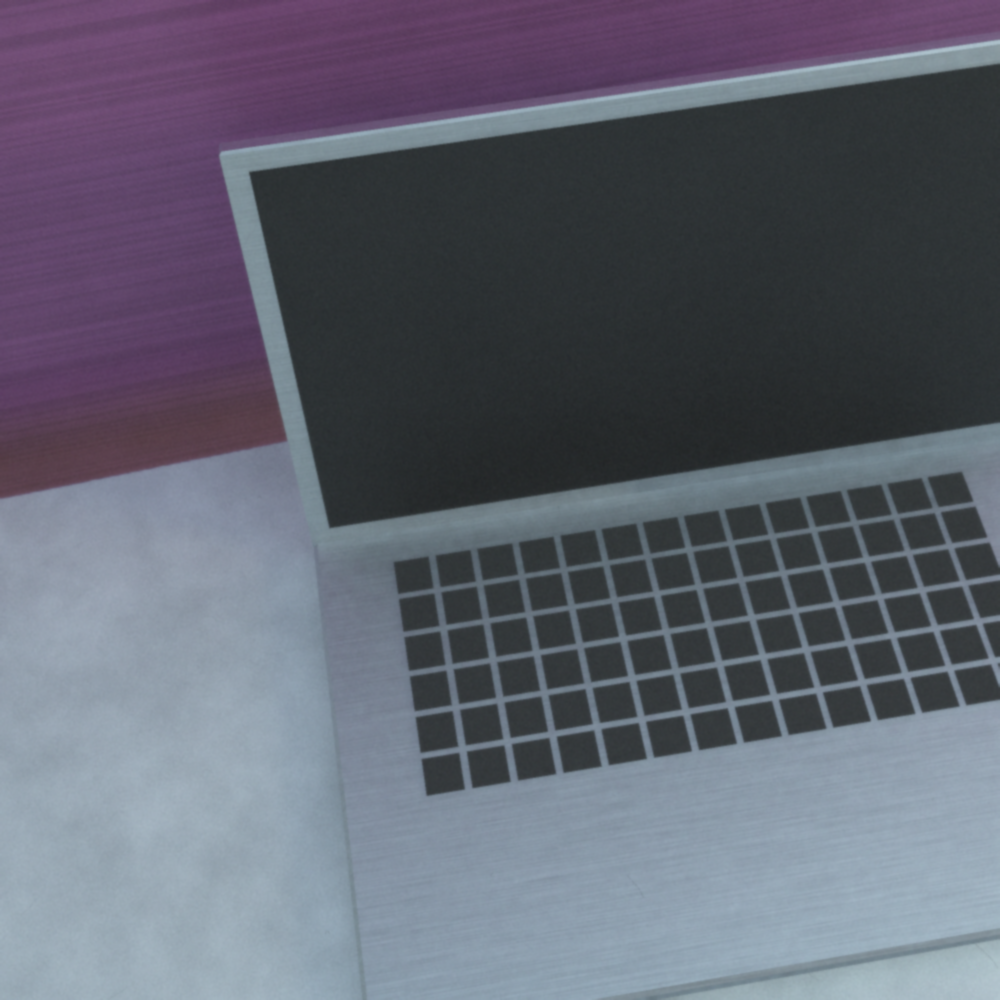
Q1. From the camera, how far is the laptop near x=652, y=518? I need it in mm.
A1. about 665 mm

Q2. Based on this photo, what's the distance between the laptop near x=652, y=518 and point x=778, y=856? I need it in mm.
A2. about 163 mm

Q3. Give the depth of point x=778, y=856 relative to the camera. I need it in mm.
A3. about 581 mm

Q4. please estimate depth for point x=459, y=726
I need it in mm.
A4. about 616 mm

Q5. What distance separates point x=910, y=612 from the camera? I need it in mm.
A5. about 634 mm

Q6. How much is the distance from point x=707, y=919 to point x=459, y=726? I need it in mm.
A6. about 128 mm

